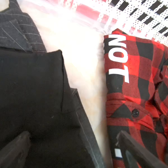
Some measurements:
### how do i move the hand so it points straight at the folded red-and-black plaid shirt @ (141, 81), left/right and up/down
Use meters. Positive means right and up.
(+0.124, +0.013)

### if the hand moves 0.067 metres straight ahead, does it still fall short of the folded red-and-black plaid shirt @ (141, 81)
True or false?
true

